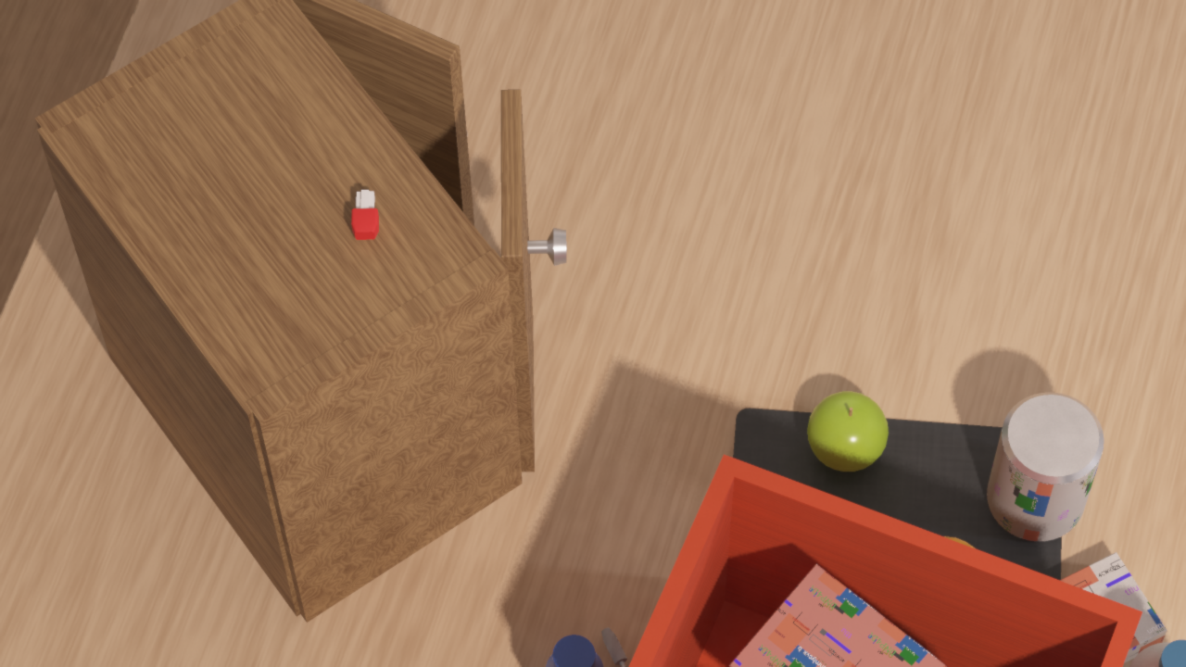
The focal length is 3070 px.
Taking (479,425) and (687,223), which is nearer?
(479,425)

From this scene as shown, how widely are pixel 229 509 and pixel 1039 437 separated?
1.965 ft

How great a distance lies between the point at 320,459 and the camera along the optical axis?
6.834 feet

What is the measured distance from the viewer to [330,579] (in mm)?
2249

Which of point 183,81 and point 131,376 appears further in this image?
point 131,376

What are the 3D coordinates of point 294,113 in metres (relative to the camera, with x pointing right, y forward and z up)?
(-0.204, 2.094, 0.150)

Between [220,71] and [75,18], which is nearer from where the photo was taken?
[220,71]

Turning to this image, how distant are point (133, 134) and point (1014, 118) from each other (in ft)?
2.51

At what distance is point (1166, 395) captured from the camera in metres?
2.37

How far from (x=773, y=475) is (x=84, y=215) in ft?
1.66

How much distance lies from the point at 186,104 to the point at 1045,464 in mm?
664

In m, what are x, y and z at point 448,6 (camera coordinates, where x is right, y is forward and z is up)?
(-0.119, 2.539, 0.270)

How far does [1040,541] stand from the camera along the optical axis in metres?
2.30

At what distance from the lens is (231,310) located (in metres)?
2.02

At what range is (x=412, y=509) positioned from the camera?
2246mm

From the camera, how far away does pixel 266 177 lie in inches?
81.51

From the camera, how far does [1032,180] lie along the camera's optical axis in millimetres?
2457
